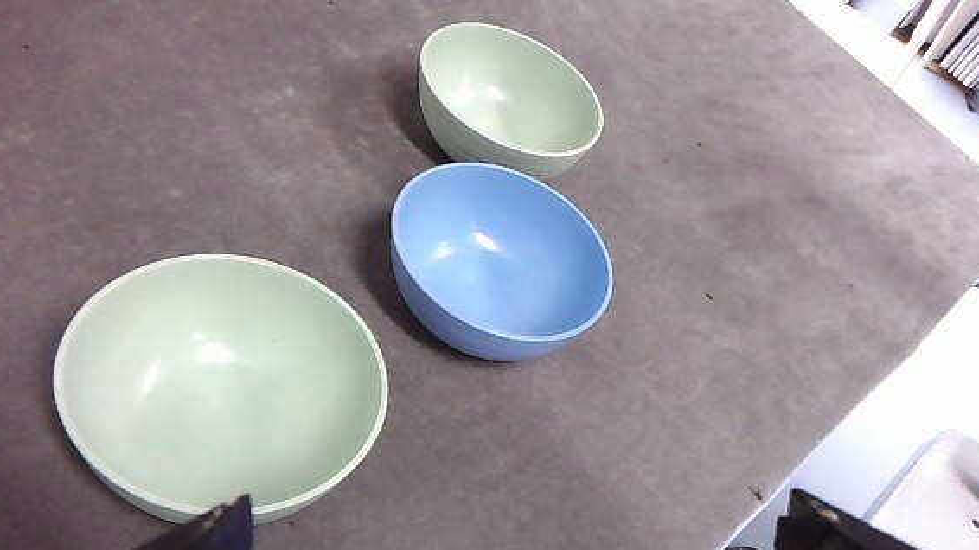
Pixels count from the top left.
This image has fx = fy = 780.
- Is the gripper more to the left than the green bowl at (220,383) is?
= nope
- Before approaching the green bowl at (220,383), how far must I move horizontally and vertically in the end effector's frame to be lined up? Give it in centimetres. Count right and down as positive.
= (-15.1, 7.8)
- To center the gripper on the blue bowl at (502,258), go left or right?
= left
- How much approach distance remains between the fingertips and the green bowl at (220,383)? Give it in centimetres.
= 25.3
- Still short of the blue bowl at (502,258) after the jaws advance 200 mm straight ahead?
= yep
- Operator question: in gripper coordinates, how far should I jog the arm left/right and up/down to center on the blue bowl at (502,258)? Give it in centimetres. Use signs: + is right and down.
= (-1.1, 4.7)
